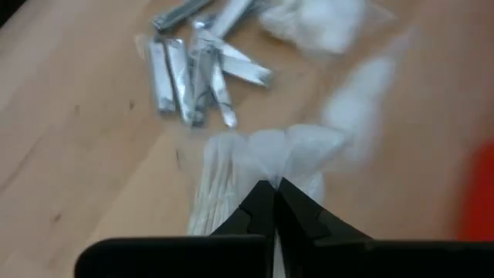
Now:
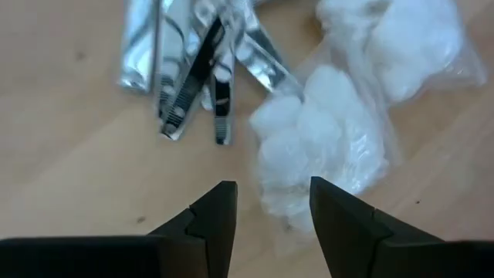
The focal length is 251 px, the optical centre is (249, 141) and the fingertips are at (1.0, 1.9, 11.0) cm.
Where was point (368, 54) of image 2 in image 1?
[302, 34]
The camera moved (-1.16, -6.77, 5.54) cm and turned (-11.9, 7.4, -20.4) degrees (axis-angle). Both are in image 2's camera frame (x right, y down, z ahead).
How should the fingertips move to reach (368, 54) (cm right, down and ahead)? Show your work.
In image 1: (302, 34)
Lens distortion: small
Without the rotation = (302, 34) rotated by (11.9, -7.4, 20.4) degrees = (319, -6)
Disparity in y = -6 - 54 = -60 px
Pixels from centre = -6 - 141 = -147 px
Depth = (focal length * move down - pixels from centre * move ahead) / disparity = (251 * (-6.77) - (-147) * 5.54) / (-60) = (-1699.27 - (-814.38)) / (-60) = -884.89 / (-60) = 14.7 cm
Right of the camera = (x - centre x) * depth / focal length = (368 - 249) * 14.7 / 251 = 7.0 cm
Down from the camera = (y - centre y) * depth / focal length = (54 - 141) * 14.7 / 251 = -5.1 cm
Offset = (right, down, depth) - fingertips = (7.0, -5.1, 14.7) - (1.0, 1.9, 11.0) = (6.0, -7.0, 3.7) cm
If I closed now, would that point be between the fingertips? no
